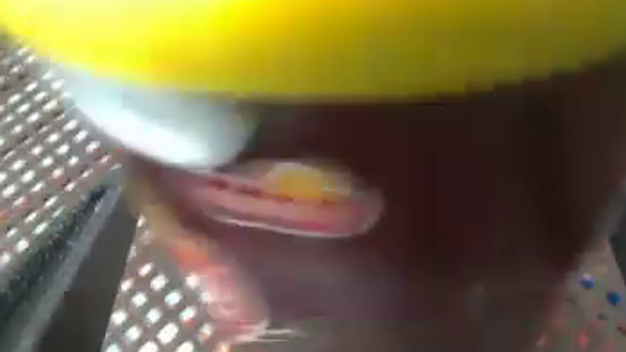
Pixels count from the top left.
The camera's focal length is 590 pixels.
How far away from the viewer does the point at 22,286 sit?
Estimated at 9 centimeters.
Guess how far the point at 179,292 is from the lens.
The camera is 24 centimeters from the point at 179,292.
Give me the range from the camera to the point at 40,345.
I'd estimate 8 centimeters.
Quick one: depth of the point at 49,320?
The point at 49,320 sits about 8 centimeters away.
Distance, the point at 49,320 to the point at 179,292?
~16 centimeters
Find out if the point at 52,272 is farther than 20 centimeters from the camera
No
